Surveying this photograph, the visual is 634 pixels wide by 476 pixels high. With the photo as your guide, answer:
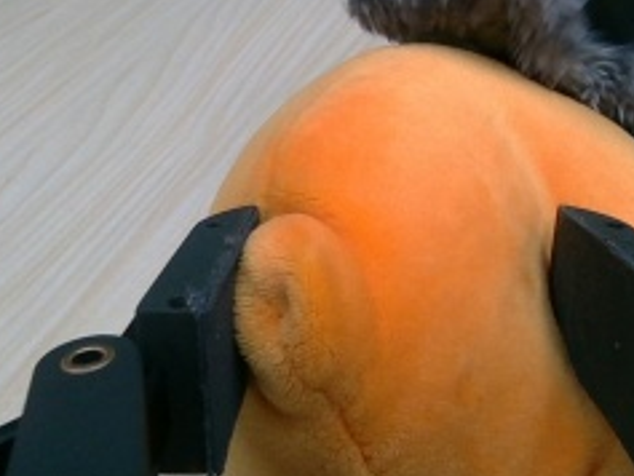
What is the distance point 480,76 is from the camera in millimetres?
102

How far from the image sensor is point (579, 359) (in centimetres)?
8.7

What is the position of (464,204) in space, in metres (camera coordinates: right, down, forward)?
(0.023, -0.005, 0.090)

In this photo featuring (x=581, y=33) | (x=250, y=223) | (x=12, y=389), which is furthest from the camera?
(x=12, y=389)

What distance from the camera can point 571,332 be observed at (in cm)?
8.9

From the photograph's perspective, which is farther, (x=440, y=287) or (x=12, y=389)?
(x=12, y=389)

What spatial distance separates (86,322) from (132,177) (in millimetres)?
79

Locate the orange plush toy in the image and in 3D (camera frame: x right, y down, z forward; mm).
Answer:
(432, 292), at (17, 8, 86)

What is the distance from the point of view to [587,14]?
11.7 cm

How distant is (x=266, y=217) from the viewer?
0.316 ft

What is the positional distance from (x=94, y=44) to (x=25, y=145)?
100 millimetres

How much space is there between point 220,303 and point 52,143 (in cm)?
25.7

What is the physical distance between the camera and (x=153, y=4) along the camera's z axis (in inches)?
15.67

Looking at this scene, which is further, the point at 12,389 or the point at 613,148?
the point at 12,389

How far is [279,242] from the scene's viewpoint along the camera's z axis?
85 mm

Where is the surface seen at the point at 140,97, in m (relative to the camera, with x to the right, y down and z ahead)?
(-0.095, -0.077, 0.319)

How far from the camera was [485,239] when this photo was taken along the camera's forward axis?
0.294 ft
